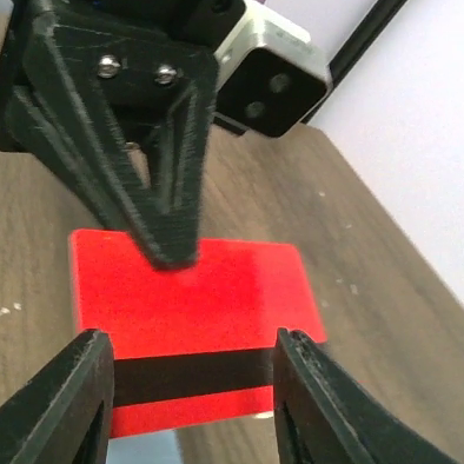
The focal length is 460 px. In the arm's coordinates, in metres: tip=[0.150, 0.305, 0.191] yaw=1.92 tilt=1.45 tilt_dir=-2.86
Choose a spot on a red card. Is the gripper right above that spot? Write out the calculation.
Red card: pixel (192, 332)
Going straight down, the gripper lands at: (135, 421)
Error right in the picture ~ 0.011 m
Error up in the picture ~ 0.026 m
Picture right, in the arm's axes = (cos(yaw), sin(yaw)) = (cos(1.92), sin(1.92)) = (-0.342, 0.940)
Picture up, in the arm's axes = (-sin(yaw), cos(yaw)) = (-0.940, -0.342)
Move = error right * picture right + error up * picture up = 0.011 * (-0.342, 0.940) + 0.026 * (-0.940, -0.342) = (-0.028, 0.001) m
Goal = tip + move = (0.150, 0.305) + (-0.028, 0.001) = (0.122, 0.306) m
Length of the move = sqrt((-0.028)**2 + 0.001**2) = 0.028 m
Lined up (within 0.02 m)? 0.028 >= 0.02, so no
